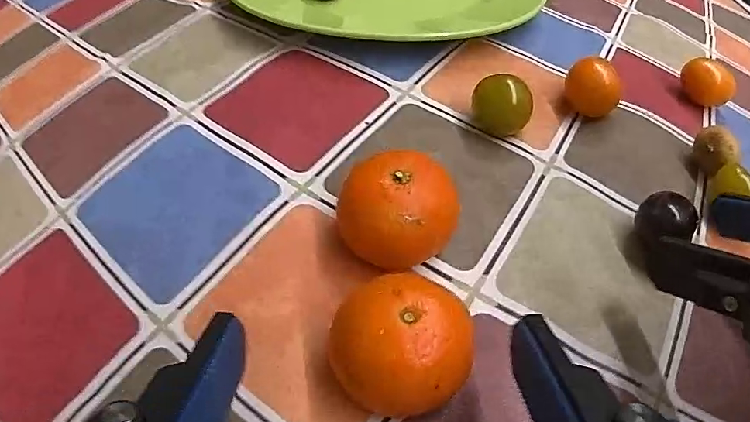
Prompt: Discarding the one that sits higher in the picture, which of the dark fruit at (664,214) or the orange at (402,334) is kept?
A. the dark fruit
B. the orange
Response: B.

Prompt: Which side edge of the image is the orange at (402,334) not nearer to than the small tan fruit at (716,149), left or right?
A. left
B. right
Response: B.

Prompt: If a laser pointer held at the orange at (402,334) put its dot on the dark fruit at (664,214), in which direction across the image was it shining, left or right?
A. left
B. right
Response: B.

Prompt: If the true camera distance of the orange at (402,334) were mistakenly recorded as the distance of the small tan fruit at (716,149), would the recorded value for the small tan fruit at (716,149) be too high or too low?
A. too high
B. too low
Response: B.

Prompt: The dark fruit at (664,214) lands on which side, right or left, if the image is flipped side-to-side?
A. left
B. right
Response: A.

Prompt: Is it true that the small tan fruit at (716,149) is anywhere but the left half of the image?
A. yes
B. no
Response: A.

